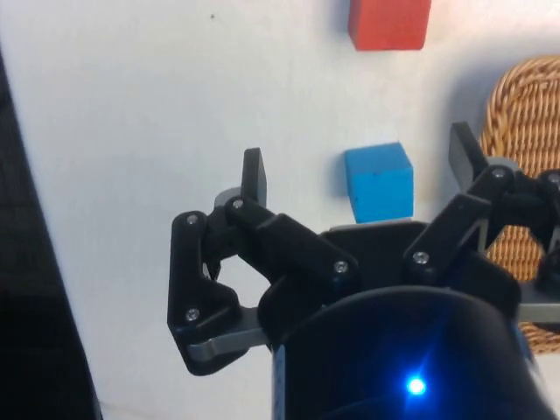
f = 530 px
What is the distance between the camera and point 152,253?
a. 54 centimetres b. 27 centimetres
a.

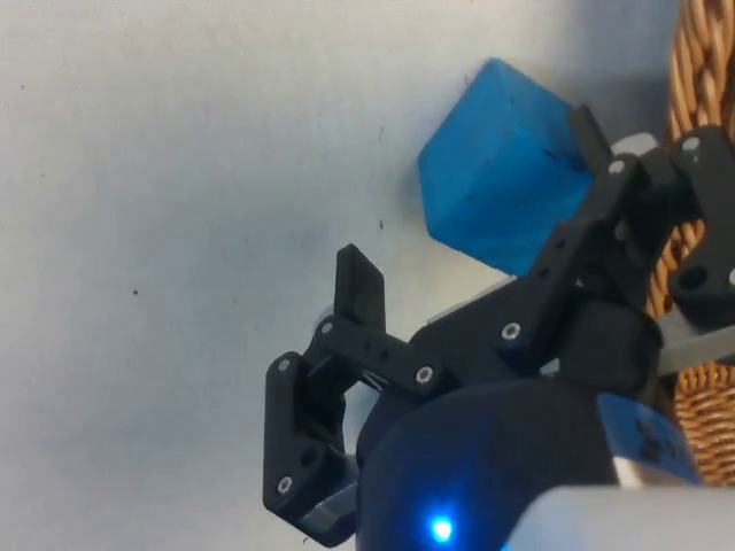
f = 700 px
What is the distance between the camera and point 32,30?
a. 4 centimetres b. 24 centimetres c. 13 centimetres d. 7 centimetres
b.

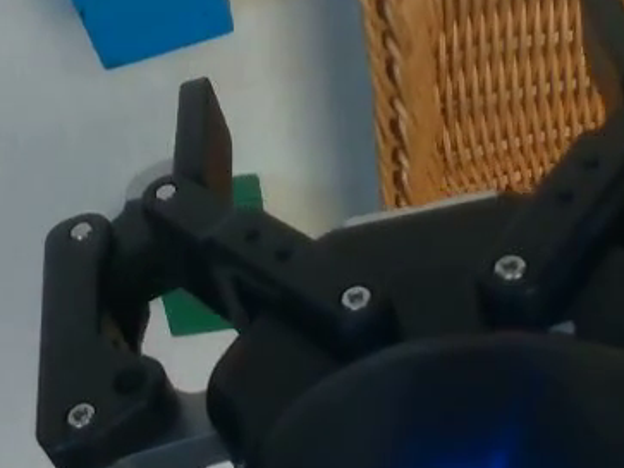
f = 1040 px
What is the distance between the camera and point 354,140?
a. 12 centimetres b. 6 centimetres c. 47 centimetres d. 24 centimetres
c.

